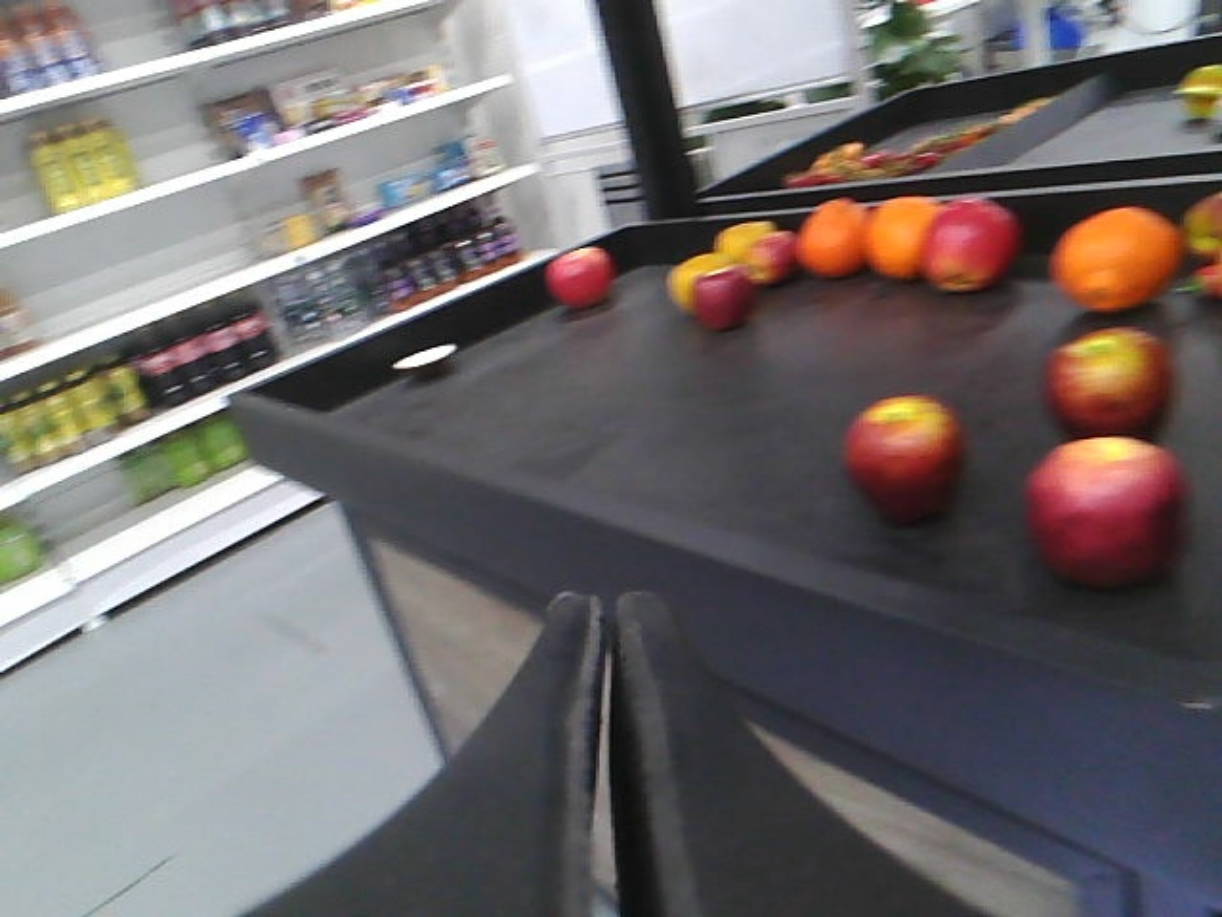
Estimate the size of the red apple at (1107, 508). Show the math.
Actual span ≈ 7.9 cm
Opposite edges: (1107, 438), (1107, 585)
Span in the image = 585 - 438 = 147 px
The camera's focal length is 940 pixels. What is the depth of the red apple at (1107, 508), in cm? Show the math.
Distance = focal length × actual span / span in the image = 940 × 7.9 / 147 = 50.5 cm
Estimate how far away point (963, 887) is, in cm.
59.9
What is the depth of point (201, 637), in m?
2.35
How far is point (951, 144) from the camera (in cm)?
159.6
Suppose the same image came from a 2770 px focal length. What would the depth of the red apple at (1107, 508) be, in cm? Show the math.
Distance = focal length × actual span / span in the image = 2770 × 7.9 / 147 = 148.9 cm
